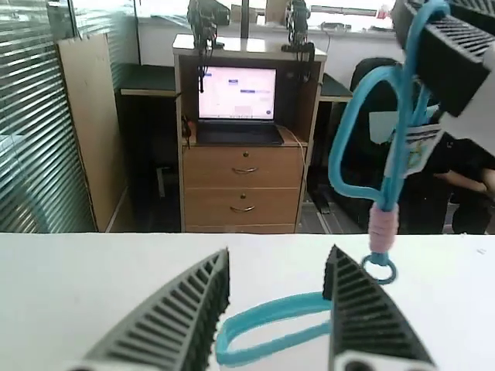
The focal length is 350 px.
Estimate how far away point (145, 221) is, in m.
2.319
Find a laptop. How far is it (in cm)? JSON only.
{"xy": [236, 100], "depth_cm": 183.0}
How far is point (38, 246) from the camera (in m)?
0.681
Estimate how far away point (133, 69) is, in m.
2.168
